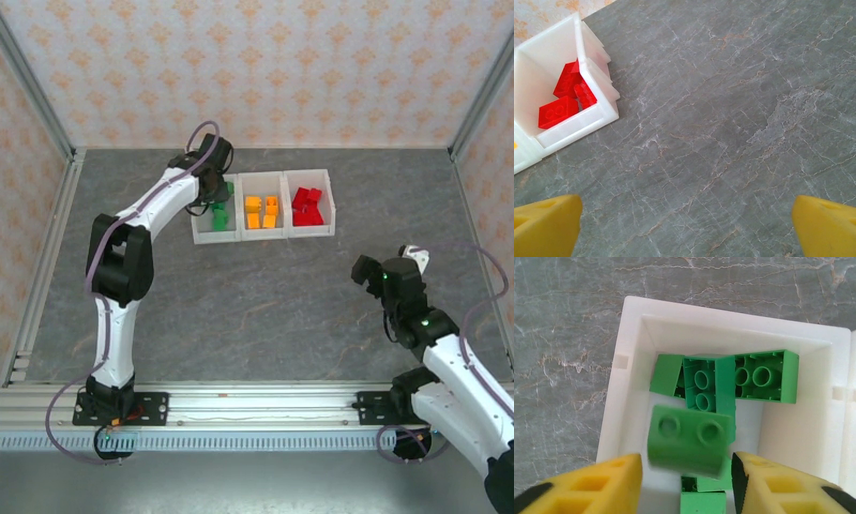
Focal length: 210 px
Looking at this photo, would you say the red bricks near (559, 112) is nearer to the camera than pixel (551, 98)?
[A] No
[B] Yes
-> B
Okay, how far behind pixel (831, 172) does pixel (611, 27) sit?
[A] 0.09 meters
[B] 0.22 meters
[C] 0.36 meters
[D] 0.14 meters
-> B
How far does pixel (828, 105) lie from the point of view of this shot?
[A] 0.21 meters
[B] 0.11 meters
-> A
For the log: distance between the red bricks near (559, 112) and pixel (831, 172)?
[A] 0.89 meters
[B] 0.64 meters
[C] 0.32 meters
[D] 0.45 meters
-> C
